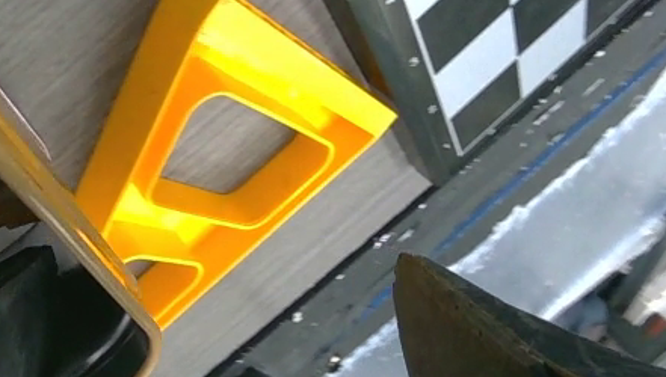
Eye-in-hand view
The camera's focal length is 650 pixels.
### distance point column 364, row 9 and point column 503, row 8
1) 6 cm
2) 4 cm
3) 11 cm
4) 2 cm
1) 6 cm

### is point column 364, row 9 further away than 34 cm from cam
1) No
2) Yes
1) No

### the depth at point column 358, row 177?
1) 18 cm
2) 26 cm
2) 26 cm

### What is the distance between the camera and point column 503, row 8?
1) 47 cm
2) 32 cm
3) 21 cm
3) 21 cm

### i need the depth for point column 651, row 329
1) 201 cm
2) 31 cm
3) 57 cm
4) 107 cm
4) 107 cm

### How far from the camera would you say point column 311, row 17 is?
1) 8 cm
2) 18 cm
2) 18 cm

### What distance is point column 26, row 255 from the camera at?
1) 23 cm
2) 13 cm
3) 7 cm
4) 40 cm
2) 13 cm

